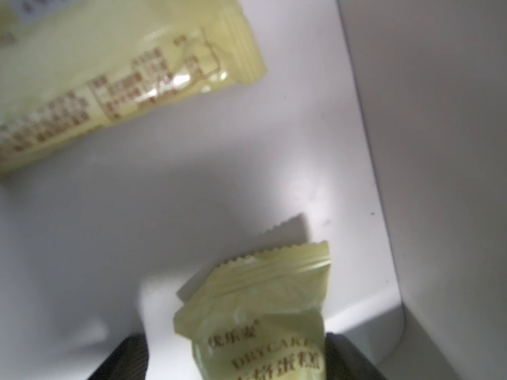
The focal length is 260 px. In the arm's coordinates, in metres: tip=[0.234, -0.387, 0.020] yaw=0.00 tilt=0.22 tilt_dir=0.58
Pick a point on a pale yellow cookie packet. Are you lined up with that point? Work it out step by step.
Pale yellow cookie packet: pixel (267, 342)
Spot straight below the gripper: (231, 348)
Gap right in the image ≈ 0.008 m
Gap up in the image ≈ 0.018 m
Image right, in the arm's axes = (cos(yaw), sin(yaw)) = (cos(0.00), sin(0.00)) = (1.000, 0.000)
Image up, in the arm's axes = (-sin(yaw), cos(yaw)) = (0.000, 1.000)
Move = gap right × image right + gap up × image up = 0.008 × (1.000, 0.000) + 0.018 × (0.000, 1.000) = (0.008, 0.018) m
Target = tip + move = (0.234, -0.387) + (0.008, 0.018) = (0.242, -0.369) m
Length of the move = √(0.008² + 0.018²) = 0.01970 m
Lined up (within 0.02 m)? 0.01970 < 0.02, so yes
